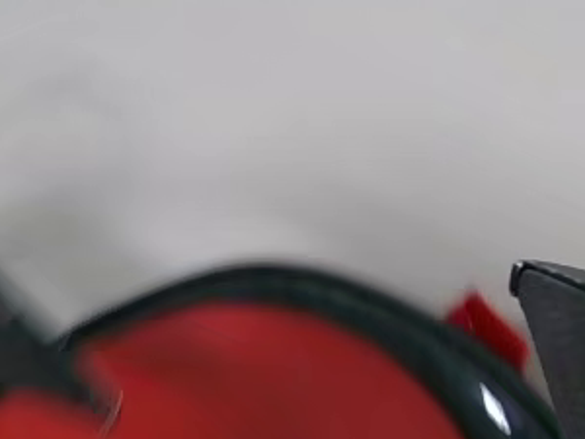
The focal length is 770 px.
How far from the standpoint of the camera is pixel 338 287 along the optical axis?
0.782 feet

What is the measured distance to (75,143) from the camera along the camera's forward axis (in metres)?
0.353

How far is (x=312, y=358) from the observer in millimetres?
224

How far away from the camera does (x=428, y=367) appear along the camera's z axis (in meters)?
0.216

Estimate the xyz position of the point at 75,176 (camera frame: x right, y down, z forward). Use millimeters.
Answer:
(-97, -19, 337)

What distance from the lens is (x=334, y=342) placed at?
22.6 centimetres

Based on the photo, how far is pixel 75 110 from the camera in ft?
1.223

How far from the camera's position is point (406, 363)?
0.715ft

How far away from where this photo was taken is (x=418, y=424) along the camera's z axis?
8.09 inches

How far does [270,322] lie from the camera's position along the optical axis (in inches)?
9.16
